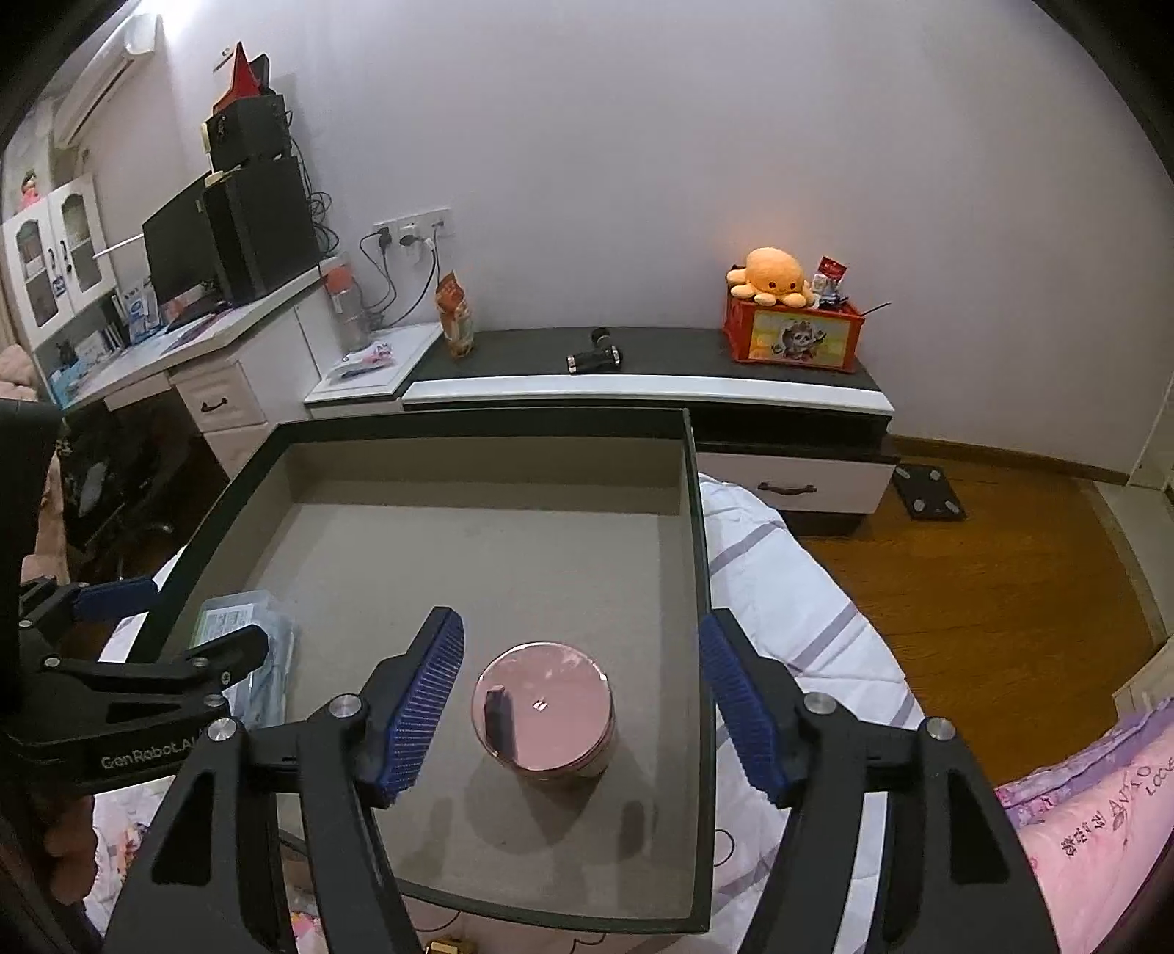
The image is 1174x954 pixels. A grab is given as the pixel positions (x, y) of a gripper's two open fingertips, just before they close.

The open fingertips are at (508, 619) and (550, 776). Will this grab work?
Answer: No

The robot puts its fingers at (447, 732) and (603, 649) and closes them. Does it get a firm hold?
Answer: Yes

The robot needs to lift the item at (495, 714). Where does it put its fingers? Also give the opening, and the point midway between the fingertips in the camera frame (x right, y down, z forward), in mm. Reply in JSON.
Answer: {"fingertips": [[467, 761], [634, 696]], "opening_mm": 67, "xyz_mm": [-10, 83, 149]}

